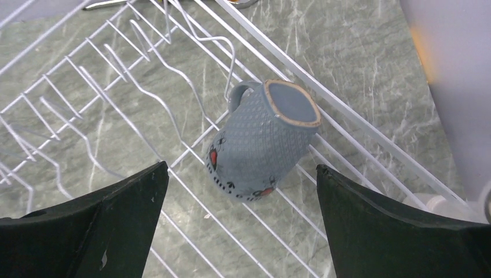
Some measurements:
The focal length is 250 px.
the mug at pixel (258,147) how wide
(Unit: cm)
About 6.1 cm.
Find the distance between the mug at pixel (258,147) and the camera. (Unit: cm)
Roughly 16.7 cm.
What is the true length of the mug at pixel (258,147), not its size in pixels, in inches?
I'd say 3.8 in.
